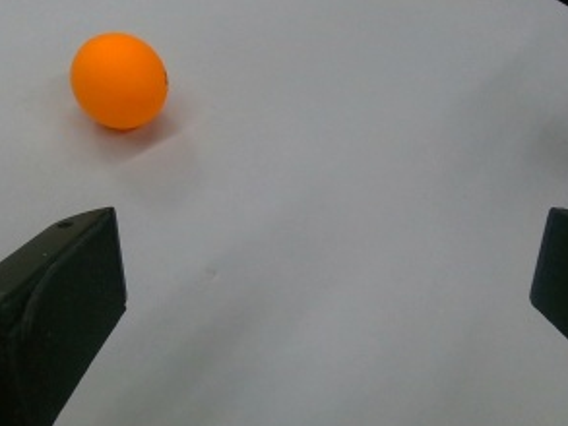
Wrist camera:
The ball has a width of 1.5 in.
The ball has a depth from the camera of 6.7 in.
